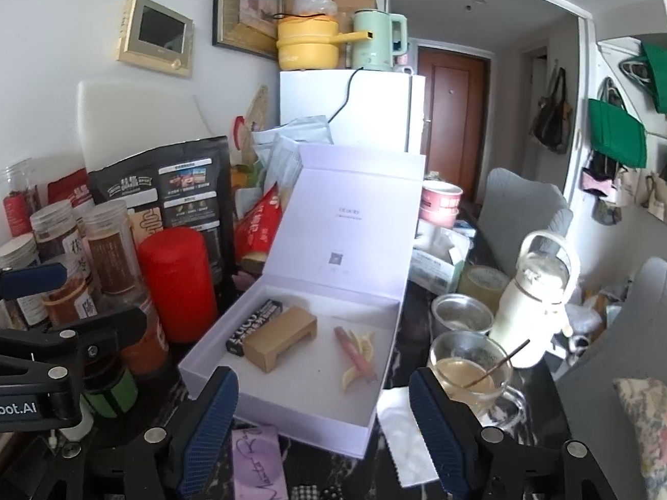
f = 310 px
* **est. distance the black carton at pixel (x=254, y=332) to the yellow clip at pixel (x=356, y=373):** 14.3cm.
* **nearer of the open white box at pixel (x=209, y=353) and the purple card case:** The purple card case.
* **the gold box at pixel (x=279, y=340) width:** 4.8cm.
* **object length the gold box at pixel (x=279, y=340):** 10.8cm.
